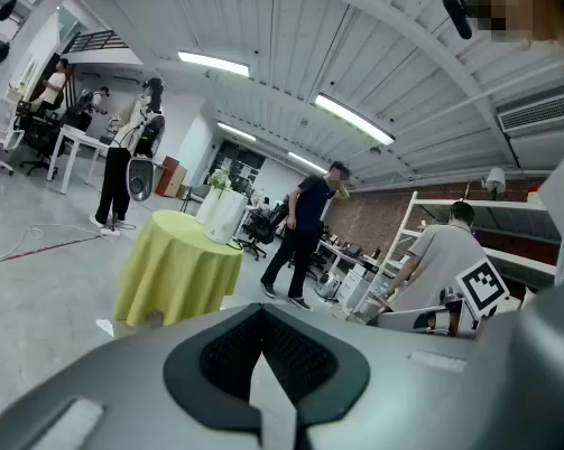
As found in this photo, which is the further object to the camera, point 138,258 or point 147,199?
point 147,199

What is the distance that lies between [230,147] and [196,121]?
4.065ft

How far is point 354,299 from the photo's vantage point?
248.5 cm

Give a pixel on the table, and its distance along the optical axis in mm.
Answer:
(173, 268), 571 mm

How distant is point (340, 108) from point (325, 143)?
6.588ft

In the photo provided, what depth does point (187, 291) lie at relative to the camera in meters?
0.578

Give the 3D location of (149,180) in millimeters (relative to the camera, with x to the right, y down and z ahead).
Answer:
(-1344, -466, 1394)

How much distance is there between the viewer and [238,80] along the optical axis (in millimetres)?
2414

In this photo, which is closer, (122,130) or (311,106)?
(122,130)

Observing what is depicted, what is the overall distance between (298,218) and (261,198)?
3.250 m

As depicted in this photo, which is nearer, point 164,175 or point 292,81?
point 292,81

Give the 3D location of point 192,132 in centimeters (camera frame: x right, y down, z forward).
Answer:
(-225.4, -242.5, 366.3)

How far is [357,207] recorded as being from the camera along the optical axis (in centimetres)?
455.1

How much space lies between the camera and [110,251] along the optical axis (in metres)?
1.003

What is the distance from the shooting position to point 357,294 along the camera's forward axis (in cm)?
248.4

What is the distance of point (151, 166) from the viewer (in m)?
1.377

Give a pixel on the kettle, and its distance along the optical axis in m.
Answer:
(224, 215), 0.721 m

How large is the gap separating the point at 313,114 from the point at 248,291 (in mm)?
2965

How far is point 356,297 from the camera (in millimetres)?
2484
